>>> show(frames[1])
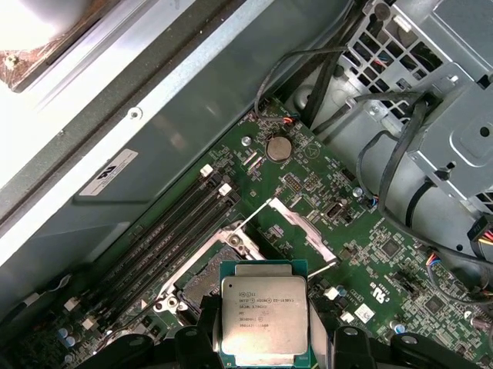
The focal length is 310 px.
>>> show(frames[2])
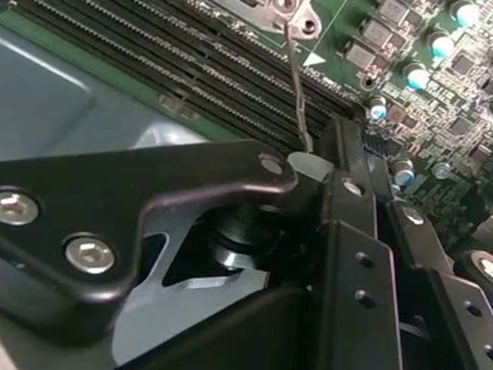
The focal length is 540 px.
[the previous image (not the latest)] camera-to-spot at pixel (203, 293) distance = 25 cm
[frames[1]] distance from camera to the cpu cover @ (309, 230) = 25 cm
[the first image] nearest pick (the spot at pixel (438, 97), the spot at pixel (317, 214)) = The spot at pixel (438, 97)
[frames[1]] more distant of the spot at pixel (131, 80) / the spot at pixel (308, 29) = The spot at pixel (308, 29)
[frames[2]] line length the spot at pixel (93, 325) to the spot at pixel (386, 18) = 16 cm
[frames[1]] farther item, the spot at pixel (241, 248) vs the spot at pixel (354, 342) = The spot at pixel (241, 248)
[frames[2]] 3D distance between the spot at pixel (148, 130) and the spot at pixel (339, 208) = 13 cm
